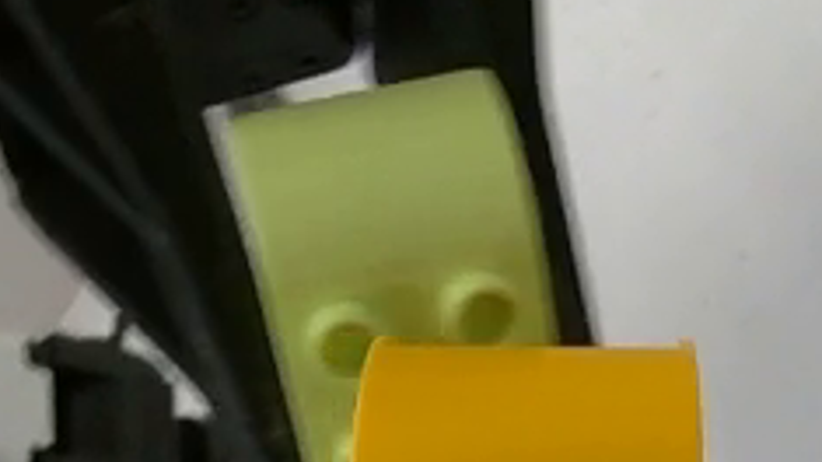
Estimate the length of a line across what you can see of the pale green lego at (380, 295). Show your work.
Physical span ≈ 3.4 cm
Edge pixels: (270, 324), (544, 252)
Span in the image = √((544 - 270)² + (324 - 252)²) = 283 px
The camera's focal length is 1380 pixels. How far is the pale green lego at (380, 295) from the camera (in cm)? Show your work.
Depth = focal length · physical span / span in the image = 1380 · 3.4 / 283 = 16.6 cm
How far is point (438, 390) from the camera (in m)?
0.127
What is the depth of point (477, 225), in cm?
16.5
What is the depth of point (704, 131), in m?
0.492
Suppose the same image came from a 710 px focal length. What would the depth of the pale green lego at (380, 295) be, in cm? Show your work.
Depth = focal length · physical span / span in the image = 710 · 3.4 / 283 = 8.5 cm
